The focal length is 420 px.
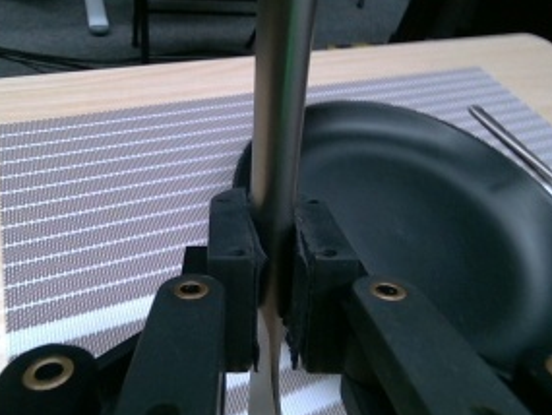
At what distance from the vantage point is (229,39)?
1.57m

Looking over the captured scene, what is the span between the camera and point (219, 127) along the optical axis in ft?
1.00

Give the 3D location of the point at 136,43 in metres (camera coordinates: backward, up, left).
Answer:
(-1.406, 0.567, 0.482)

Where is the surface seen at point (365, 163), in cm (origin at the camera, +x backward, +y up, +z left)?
(-29.6, 3.0, -6.0)

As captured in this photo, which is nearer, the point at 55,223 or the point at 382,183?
the point at 55,223

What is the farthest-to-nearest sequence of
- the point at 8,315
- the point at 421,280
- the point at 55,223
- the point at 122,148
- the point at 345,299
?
the point at 122,148 → the point at 421,280 → the point at 55,223 → the point at 8,315 → the point at 345,299

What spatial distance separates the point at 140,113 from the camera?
0.30 metres

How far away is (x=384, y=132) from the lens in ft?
1.02

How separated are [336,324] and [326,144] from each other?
0.733 feet

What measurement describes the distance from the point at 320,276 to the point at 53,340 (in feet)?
0.53

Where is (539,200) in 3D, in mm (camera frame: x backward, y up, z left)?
(-285, 4, -166)

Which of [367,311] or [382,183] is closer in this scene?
[367,311]

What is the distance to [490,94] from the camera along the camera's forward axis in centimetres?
41.7

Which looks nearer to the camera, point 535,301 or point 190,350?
point 190,350

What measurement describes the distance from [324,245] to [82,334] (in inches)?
6.09

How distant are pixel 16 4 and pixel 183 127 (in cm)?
162.9

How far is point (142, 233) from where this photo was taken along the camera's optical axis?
0.762 ft

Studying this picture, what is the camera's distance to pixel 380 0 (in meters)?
2.04

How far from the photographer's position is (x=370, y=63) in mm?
413

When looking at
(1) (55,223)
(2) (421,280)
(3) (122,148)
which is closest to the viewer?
(1) (55,223)

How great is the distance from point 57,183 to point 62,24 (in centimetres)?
150.1

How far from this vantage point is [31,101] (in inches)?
11.05

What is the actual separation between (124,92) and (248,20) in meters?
1.54
